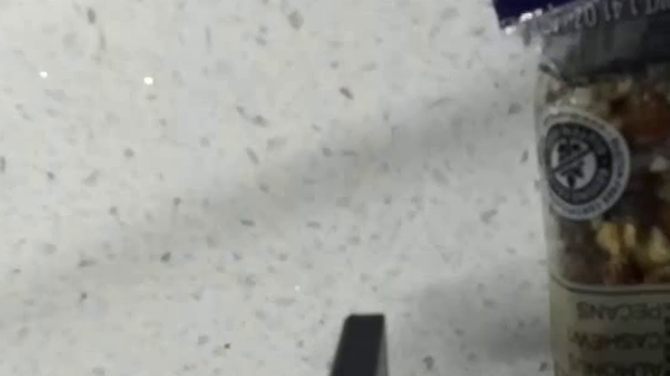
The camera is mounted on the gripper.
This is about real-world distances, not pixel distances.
The Euclidean distance from the spot at (470, 320) to the spot at (75, 312) measures 9 centimeters.
The Euclidean distance from the spot at (306, 238) to the nut bar at (645, 171) measures 7 centimeters.
The Euclidean distance from the spot at (304, 173) to the spot at (221, 225) measures 2 centimeters.
The Euclidean distance from the spot at (108, 245) to the spot at (496, 293) measures 8 centimeters.
Looking through the camera, the spot at (75, 312) is about 21 centimeters away.
The photo places the spot at (304, 173) at a depth of 18 centimeters.
Looking through the camera, the nut bar at (645, 171) is about 15 centimeters away.
Along the camera's viewing axis, the spot at (496, 293) is 18 centimeters out.
